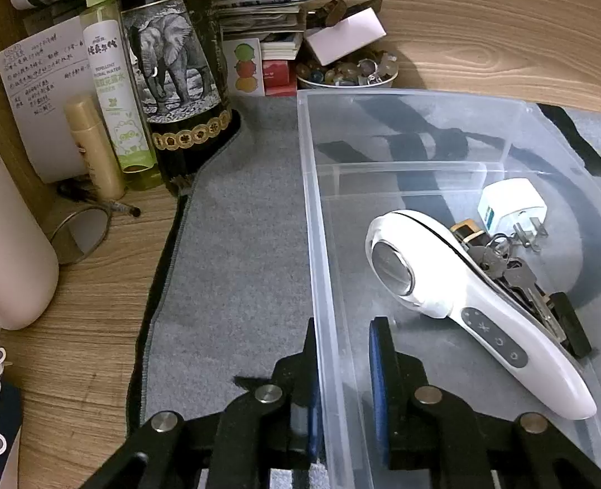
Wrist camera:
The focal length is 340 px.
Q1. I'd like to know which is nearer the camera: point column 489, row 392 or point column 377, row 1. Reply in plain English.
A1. In the comparison between point column 489, row 392 and point column 377, row 1, the closer to the camera is point column 489, row 392.

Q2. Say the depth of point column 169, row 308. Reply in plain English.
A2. Seen from the camera, point column 169, row 308 lies at a depth of 190 mm.

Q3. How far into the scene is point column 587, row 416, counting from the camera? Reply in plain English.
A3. Relative to the camera, point column 587, row 416 sits at a depth of 103 mm.

